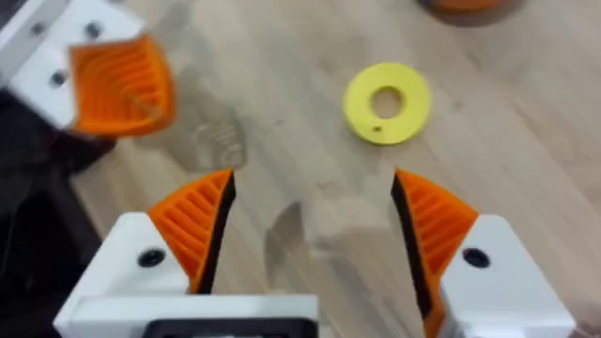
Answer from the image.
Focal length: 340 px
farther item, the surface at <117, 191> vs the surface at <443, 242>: The surface at <117, 191>
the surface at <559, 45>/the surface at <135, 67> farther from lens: The surface at <559, 45>
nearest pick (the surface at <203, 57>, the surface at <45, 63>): The surface at <45, 63>
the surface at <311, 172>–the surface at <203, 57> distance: 189 millimetres
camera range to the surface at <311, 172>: 379 millimetres
